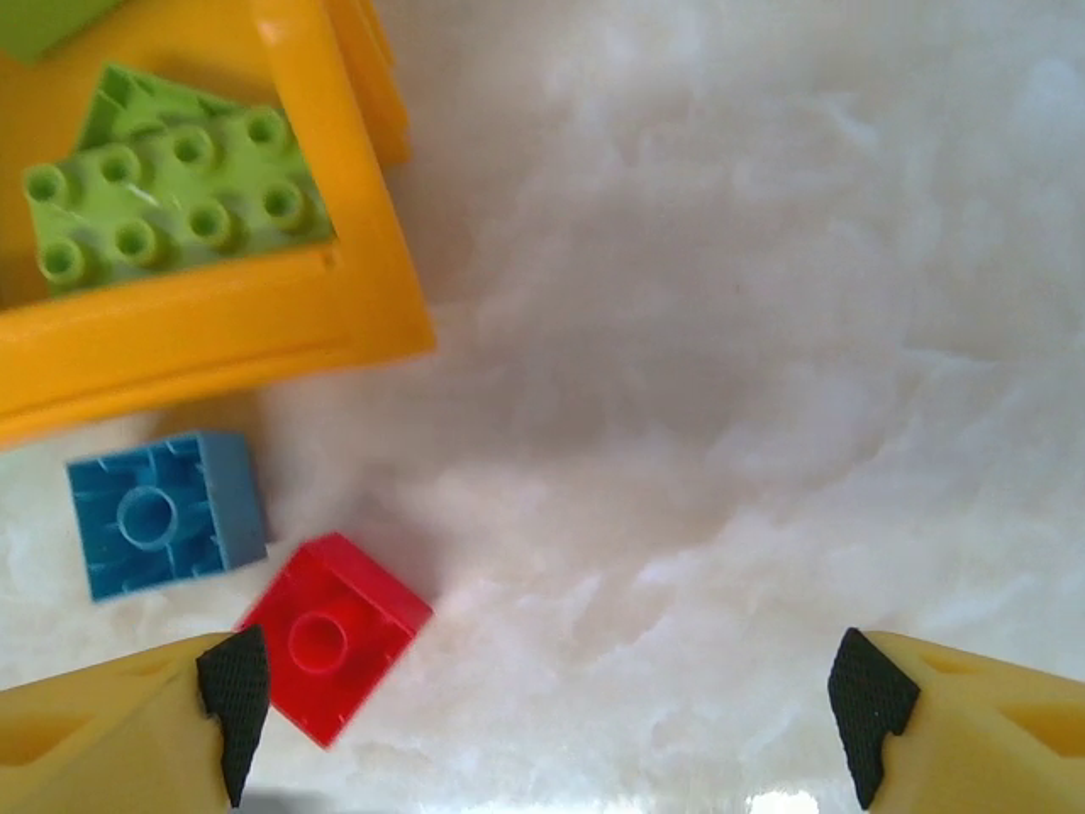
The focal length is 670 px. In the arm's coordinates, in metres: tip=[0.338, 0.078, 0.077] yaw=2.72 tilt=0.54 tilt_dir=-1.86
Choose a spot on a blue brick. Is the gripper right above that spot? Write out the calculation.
Blue brick: pixel (166, 509)
Going straight down, the gripper lands at: (566, 582)
Gap right in the picture ~ -0.091 m
Gap up in the picture ~ 0.019 m
Picture right, in the arm's axes = (cos(yaw), sin(yaw)) = (cos(2.72), sin(2.72)) = (-0.912, 0.409)
Picture up, in the arm's axes = (-sin(yaw), cos(yaw)) = (-0.409, -0.912)
Move = gap right * picture right + gap up * picture up = -0.091 * (-0.912, 0.409) + 0.019 * (-0.409, -0.912) = (0.075, -0.055) m
New position = tip + move = (0.338, 0.078) + (0.075, -0.055) = (0.413, 0.023) m
Length of the move = sqrt(0.075**2 + (-0.055)**2) = 0.093 m
Lined up (within 0.02 m)? 0.093 >= 0.02, so no
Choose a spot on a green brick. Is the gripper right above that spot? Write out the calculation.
Green brick: pixel (212, 190)
Going straight down, the gripper lands at: (566, 582)
Gap right in the picture ~ -0.074 m
Gap up in the picture ~ 0.087 m
Picture right, in the arm's axes = (cos(yaw), sin(yaw)) = (cos(2.72), sin(2.72)) = (-0.912, 0.409)
Picture up, in the arm's axes = (-sin(yaw), cos(yaw)) = (-0.409, -0.912)
Move = gap right * picture right + gap up * picture up = -0.074 * (-0.912, 0.409) + 0.087 * (-0.409, -0.912) = (0.032, -0.110) m
New position = tip + move = (0.338, 0.078) + (0.032, -0.110) = (0.370, -0.032) m
Length of the move = sqrt(0.032**2 + (-0.110)**2) = 0.115 m
Lined up (within 0.02 m)? 0.115 >= 0.02, so no
